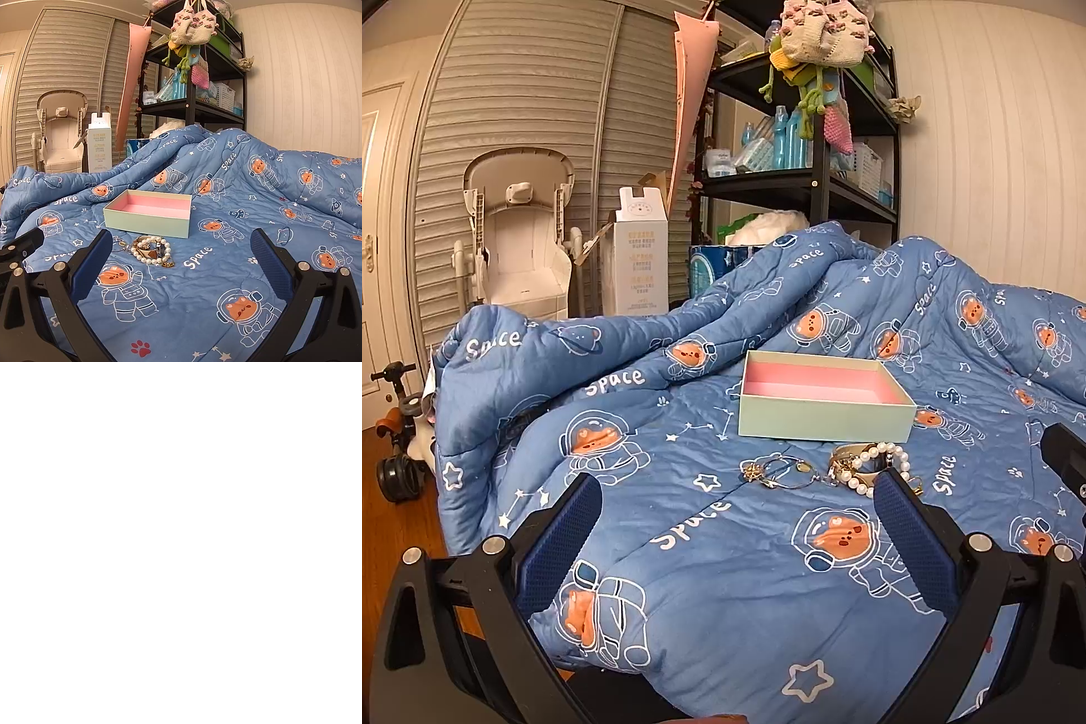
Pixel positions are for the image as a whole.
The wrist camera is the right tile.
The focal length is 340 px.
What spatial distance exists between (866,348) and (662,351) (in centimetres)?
32.2

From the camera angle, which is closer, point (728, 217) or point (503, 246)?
point (503, 246)

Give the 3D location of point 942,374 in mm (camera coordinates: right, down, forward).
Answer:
(375, 19, 502)

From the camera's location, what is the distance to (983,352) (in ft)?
1.649

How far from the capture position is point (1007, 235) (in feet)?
3.218

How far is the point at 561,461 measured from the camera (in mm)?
285

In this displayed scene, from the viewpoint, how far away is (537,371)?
1.052 feet

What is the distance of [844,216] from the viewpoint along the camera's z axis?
4.374 ft

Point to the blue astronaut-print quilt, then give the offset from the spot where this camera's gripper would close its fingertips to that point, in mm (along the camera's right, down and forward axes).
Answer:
[740,602], offset (3, 100, 35)

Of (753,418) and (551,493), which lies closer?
(551,493)

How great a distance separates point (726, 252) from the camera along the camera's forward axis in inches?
27.96

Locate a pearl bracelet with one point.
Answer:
[879, 466]

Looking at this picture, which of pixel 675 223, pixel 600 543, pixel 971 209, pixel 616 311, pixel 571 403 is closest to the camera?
pixel 600 543

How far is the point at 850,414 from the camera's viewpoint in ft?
1.124

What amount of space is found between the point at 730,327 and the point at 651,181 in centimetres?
43.9

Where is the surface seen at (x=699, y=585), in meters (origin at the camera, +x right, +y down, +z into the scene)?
(-0.016, 0.135, 0.175)

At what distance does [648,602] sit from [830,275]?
58.5 cm

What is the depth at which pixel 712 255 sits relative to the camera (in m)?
0.733

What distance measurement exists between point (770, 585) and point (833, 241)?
643mm
